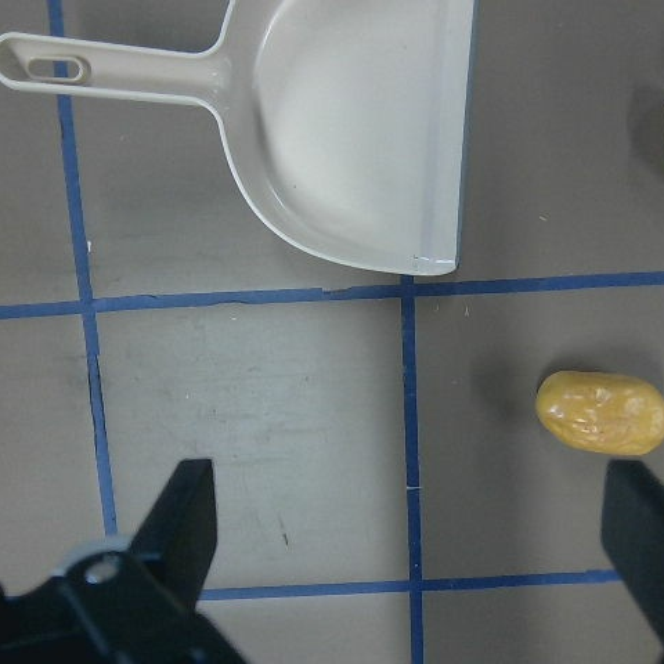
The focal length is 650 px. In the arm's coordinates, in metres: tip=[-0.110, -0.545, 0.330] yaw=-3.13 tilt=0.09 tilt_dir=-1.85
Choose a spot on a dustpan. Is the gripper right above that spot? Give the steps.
Dustpan: pixel (334, 97)
Spot straight below the gripper: (377, 330)
Error right in the picture ≈ -0.027 m
Error up in the picture ≈ 0.165 m
Picture right, in the arm's axes = (cos(yaw), sin(yaw)) = (cos(-3.13), sin(-3.13)) = (-1.000, -0.012)
Picture up, in the arm's axes = (-sin(yaw), cos(yaw)) = (0.012, -1.000)
Move = error right × picture right + error up × picture up = -0.027 × (-1.000, -0.012) + 0.165 × (0.012, -1.000) = (0.029, -0.165) m
Target = tip + move = (-0.110, -0.545) + (0.029, -0.165) = (-0.081, -0.710) m
Length of the move = √(0.029² + (-0.165)²) = 0.168 m
Lined up (within 0.02 m)? 0.168 ≥ 0.02, so no
